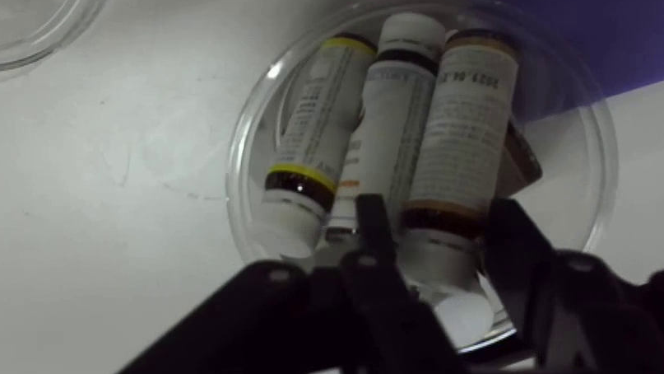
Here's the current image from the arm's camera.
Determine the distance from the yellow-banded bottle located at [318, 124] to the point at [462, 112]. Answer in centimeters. A straight line from the yellow-banded bottle located at [318, 124] to the point at [462, 112] would be 4.6 centimeters long.
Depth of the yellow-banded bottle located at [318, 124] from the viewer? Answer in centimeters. From the lens, the yellow-banded bottle located at [318, 124] is about 19.5 centimeters away.
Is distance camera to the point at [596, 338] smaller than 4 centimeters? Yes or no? no
